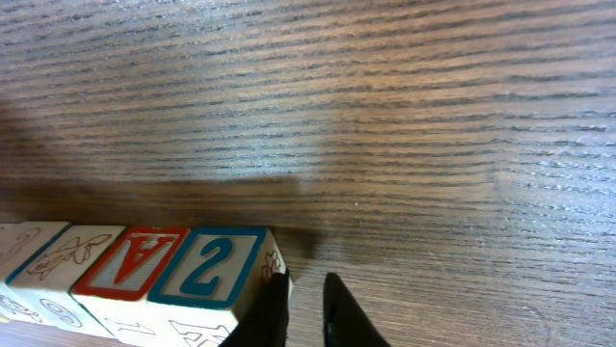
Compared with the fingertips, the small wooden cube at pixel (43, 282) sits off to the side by 8 cm left.
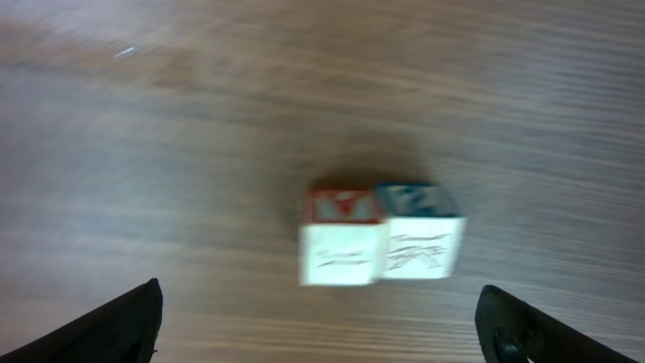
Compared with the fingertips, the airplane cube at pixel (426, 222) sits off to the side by 4 cm right.
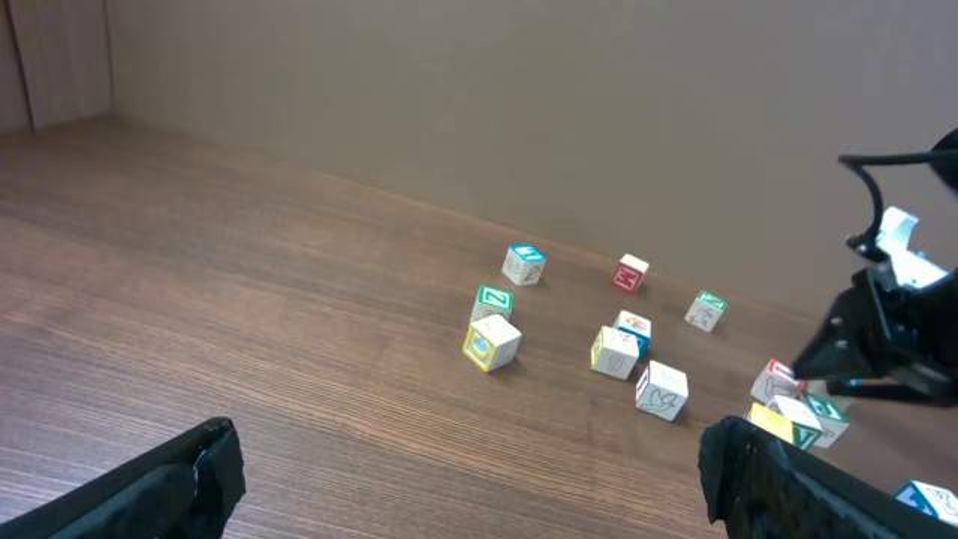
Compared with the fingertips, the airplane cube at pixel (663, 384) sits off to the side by 14 cm right.
